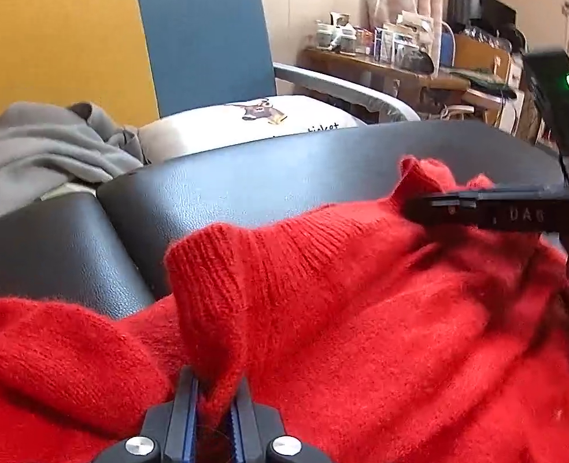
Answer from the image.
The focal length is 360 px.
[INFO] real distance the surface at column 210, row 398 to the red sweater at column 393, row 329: 9.0 cm
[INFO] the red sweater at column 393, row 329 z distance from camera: 15.1 cm
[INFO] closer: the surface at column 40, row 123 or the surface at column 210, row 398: the surface at column 210, row 398
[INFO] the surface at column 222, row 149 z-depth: 39.1 cm
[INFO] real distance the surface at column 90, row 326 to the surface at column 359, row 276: 12.3 cm
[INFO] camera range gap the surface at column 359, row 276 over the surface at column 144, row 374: 5.9 cm
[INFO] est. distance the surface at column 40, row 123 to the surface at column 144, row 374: 66.0 cm
